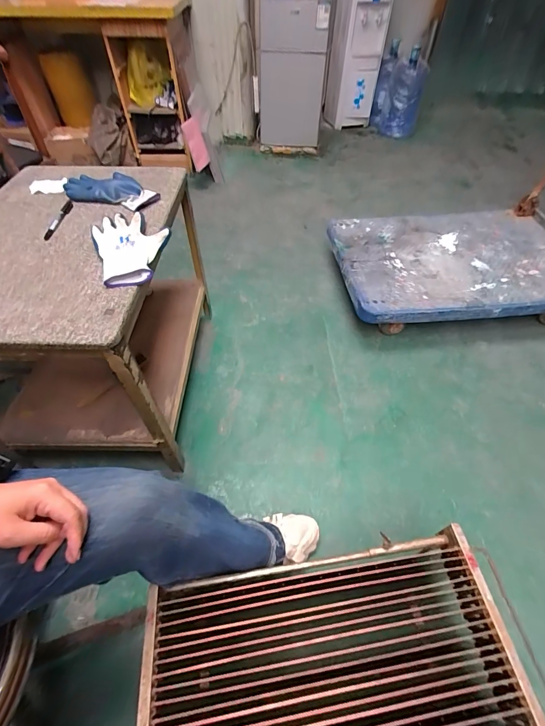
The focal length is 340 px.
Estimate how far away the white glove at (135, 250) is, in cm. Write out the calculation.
Edges: (91, 236), (170, 236)
Physical size parallel to the image plane ≈ 14.9 cm
Size in pixels = 170 − 91 = 79 px
Distance = focal length × physical size / size in pixels = 340 × 14.9 / 79 = 64.1 cm
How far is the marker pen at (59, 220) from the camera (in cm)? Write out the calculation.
Edges: (71, 201), (43, 239)
Physical size parallel to the image plane ≈ 9.9 cm
Size in pixels = √((71 − 43)² + (239 − 201)²) = 47 px
Distance = focal length × physical size / size in pixels = 340 × 9.9 / 47 = 71.6 cm
